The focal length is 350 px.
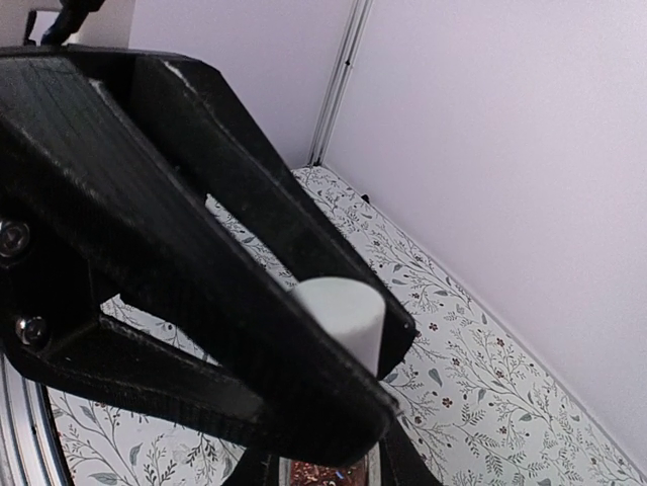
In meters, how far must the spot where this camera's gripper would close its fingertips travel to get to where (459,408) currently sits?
0.440

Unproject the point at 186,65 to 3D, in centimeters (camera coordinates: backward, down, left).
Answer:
(-6.2, -3.7, 2.9)

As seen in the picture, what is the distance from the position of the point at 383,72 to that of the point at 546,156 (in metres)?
0.404

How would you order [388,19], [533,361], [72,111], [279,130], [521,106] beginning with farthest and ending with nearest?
1. [279,130]
2. [388,19]
3. [533,361]
4. [521,106]
5. [72,111]

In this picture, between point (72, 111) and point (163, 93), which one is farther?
point (163, 93)

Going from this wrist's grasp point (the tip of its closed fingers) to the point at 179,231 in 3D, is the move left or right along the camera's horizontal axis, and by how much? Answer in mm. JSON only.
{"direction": "left", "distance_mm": 17}

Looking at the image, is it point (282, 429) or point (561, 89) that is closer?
point (282, 429)

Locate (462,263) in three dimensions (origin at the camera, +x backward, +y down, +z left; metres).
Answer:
(-0.671, 0.047, -0.284)

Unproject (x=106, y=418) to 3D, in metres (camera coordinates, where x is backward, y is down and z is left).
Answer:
(-0.303, 0.203, 0.249)

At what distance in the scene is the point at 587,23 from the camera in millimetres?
364

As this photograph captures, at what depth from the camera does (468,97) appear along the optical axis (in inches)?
22.69

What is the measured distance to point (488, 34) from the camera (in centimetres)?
50.5

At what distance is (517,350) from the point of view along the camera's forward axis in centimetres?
55.1

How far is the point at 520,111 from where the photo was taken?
50.8cm

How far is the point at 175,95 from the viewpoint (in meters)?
0.057

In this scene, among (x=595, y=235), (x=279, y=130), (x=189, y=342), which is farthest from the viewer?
(x=279, y=130)

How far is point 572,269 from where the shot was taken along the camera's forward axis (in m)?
0.491

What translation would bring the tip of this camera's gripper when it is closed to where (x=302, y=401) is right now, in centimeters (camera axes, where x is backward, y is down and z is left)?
(5.5, -3.3, 0.4)

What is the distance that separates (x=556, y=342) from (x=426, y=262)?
0.315 meters

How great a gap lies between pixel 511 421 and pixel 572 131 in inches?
18.70

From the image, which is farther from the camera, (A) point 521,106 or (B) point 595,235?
(A) point 521,106

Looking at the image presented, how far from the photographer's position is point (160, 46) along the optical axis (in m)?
0.509

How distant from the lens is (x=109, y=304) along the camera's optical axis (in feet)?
1.362

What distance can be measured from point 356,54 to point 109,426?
2.835 ft

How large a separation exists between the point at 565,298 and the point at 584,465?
30.4cm

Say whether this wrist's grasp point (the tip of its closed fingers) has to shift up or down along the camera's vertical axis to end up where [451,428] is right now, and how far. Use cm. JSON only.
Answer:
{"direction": "down", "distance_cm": 20.9}

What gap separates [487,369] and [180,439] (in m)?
0.473
